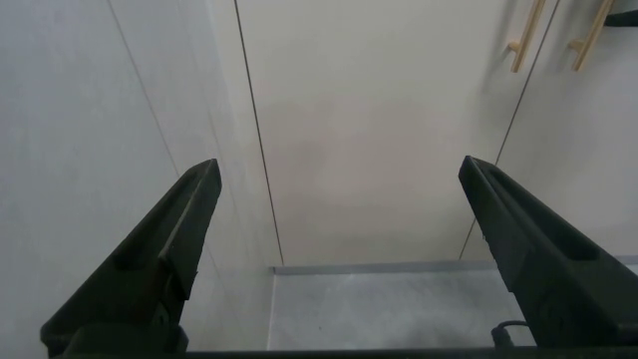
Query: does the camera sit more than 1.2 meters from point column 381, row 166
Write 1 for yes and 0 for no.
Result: 0
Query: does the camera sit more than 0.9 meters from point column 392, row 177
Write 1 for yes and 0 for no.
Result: 0
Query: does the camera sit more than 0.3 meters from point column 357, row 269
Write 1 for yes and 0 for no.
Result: 1
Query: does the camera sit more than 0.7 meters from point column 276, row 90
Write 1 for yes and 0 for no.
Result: 0
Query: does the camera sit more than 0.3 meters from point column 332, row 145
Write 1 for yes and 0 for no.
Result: 1
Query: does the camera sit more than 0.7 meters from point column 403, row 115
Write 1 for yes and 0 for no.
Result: 0
